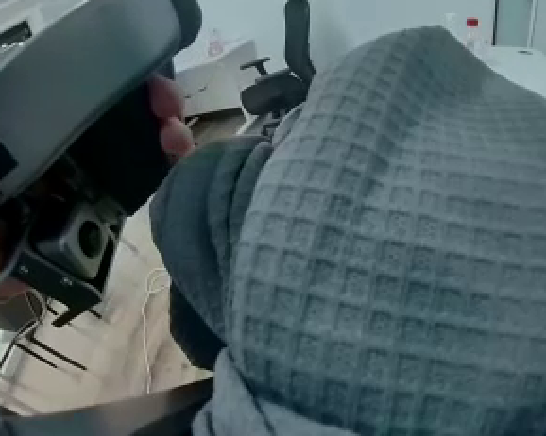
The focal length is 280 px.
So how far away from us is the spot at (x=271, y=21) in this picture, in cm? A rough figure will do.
Depth: 232 centimeters.

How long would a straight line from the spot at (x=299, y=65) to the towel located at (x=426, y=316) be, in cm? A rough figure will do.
About 222 centimeters.

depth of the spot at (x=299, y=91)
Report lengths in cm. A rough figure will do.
Around 205 centimeters.

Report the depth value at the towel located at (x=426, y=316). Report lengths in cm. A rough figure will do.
Approximately 5 centimeters.

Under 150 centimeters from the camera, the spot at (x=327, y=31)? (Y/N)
N

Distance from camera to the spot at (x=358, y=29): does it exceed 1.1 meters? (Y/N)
Y

